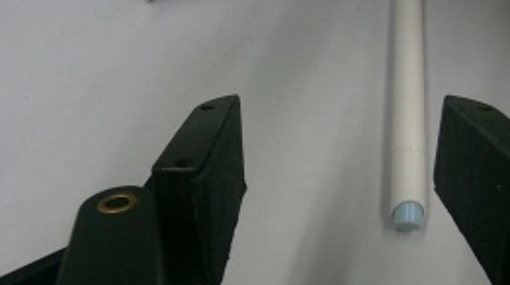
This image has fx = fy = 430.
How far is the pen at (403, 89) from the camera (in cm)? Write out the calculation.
Real span ≈ 1.4 cm
Endpoints: (391, 89), (425, 89)
Apparent span = 425 − 391 = 34 px
Distance = focal length × real span / apparent span = 430 × 1.4 / 34 = 17.7 cm
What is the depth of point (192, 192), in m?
0.073
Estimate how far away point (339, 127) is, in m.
0.176
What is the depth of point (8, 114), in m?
0.170
